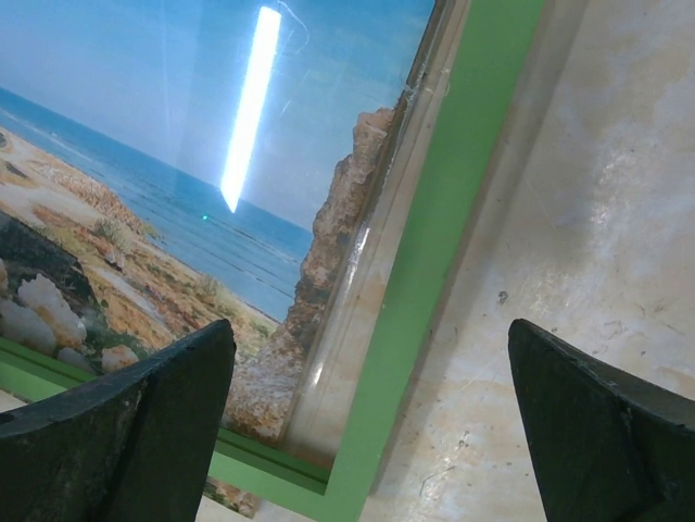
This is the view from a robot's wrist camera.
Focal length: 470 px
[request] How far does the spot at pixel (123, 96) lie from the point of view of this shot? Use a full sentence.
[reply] The spot at pixel (123, 96) is at a depth of 21.2 centimeters.
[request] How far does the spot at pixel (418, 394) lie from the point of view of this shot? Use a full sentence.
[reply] The spot at pixel (418, 394) is at a depth of 22.5 centimeters.
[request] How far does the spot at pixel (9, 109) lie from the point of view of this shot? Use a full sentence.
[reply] The spot at pixel (9, 109) is at a depth of 23.4 centimeters.
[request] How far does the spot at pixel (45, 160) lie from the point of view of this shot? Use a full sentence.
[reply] The spot at pixel (45, 160) is at a depth of 24.0 centimeters.
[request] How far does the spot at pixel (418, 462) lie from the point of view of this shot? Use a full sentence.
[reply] The spot at pixel (418, 462) is at a depth of 24.2 centimeters.
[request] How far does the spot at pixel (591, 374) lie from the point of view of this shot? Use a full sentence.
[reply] The spot at pixel (591, 374) is at a depth of 9.4 centimeters.
